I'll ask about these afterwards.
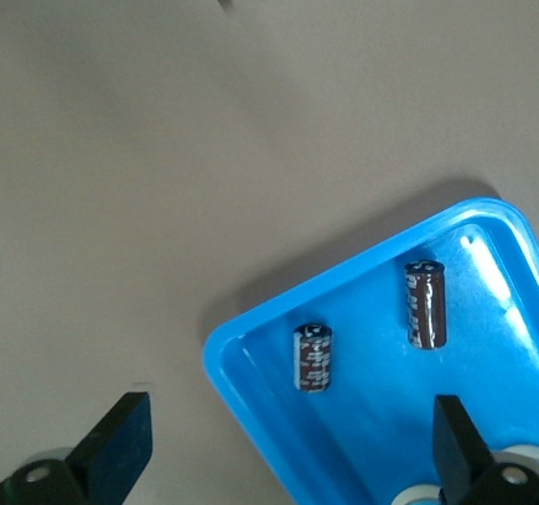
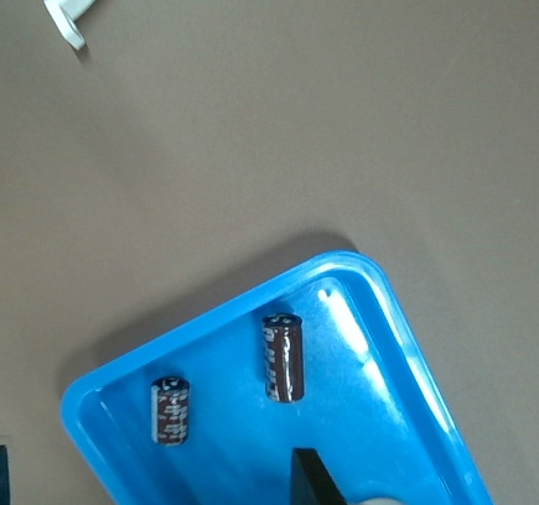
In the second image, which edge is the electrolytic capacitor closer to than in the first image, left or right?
left
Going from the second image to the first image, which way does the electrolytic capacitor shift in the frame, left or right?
right
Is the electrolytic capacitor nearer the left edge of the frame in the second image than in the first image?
yes
